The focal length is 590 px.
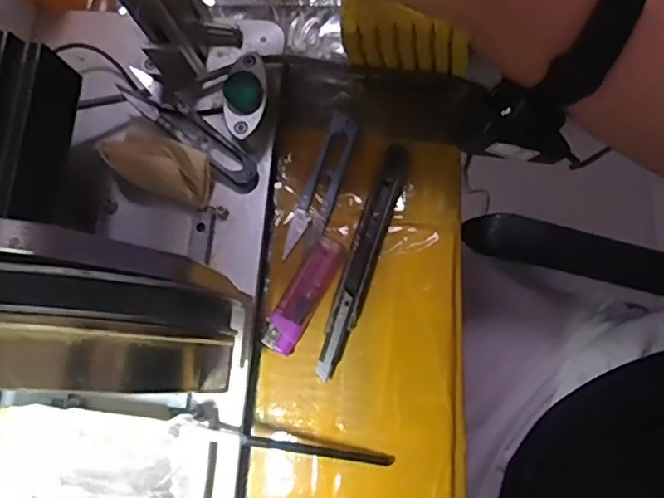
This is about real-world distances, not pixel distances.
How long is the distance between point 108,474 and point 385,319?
0.188 metres

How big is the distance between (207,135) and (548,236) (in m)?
0.334

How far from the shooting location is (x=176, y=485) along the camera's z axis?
359 millimetres

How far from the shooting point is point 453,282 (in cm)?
38.4

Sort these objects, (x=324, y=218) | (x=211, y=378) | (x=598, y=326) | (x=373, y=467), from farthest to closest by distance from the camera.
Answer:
(x=598, y=326)
(x=324, y=218)
(x=373, y=467)
(x=211, y=378)

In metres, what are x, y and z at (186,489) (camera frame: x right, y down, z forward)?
(-0.084, 0.141, 0.360)

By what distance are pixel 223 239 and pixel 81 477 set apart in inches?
6.38

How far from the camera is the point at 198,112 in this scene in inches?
16.10

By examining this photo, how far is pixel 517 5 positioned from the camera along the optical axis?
0.913 ft

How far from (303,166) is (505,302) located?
24.0 cm

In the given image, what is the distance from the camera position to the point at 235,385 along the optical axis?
14.87 inches

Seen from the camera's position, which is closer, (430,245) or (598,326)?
(430,245)

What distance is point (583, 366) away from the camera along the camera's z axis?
0.486m

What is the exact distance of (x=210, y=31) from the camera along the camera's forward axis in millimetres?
411

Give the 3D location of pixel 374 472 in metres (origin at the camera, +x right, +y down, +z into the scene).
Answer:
(0.027, 0.137, 0.364)

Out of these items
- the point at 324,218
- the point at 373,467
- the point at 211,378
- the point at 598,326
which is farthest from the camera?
the point at 598,326

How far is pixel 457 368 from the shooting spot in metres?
0.376

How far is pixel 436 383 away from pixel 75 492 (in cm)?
22.1

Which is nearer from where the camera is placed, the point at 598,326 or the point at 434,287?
the point at 434,287

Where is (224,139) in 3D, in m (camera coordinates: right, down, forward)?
(-0.069, -0.071, 0.396)

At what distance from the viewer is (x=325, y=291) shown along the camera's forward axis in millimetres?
384

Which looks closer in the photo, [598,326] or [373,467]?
[373,467]

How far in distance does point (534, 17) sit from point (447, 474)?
10.45 inches
